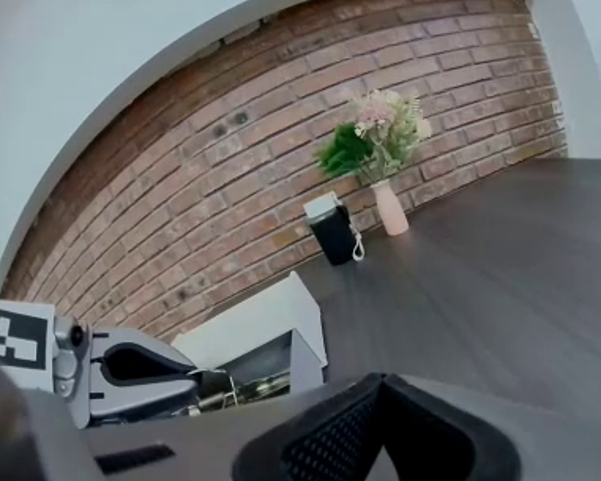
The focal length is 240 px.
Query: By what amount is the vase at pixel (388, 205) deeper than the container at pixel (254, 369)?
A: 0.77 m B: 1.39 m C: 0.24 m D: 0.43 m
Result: C
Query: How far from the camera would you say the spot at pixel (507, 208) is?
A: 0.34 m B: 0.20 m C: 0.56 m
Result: A
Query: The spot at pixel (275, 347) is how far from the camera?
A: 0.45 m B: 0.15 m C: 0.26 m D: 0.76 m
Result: C
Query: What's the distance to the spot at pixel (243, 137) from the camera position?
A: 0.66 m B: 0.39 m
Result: A
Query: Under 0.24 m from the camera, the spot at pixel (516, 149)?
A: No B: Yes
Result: A
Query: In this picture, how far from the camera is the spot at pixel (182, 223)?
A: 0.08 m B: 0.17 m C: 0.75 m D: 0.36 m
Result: C
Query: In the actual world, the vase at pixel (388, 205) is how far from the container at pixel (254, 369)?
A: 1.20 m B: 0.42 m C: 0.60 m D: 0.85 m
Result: B
